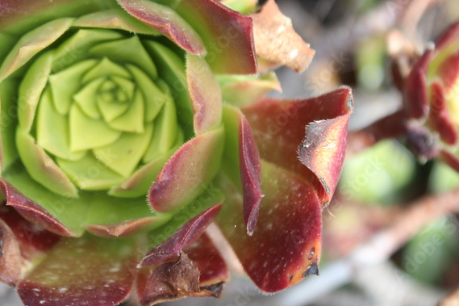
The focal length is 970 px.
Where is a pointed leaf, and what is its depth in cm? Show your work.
Location: (277, 231)
Edges: (273, 291), (280, 168)
Apparent size = √((280 − 273)² + (291 − 168)²) = 123 px
True size ≈ 2.3 cm
Depth = focal length × true size / apparent size = 970 × 2.3 / 123 = 18.1 cm
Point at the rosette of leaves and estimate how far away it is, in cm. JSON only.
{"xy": [104, 106], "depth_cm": 19.5}
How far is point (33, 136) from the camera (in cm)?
19.3
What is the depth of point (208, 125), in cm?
17.7
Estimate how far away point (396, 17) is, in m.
0.283
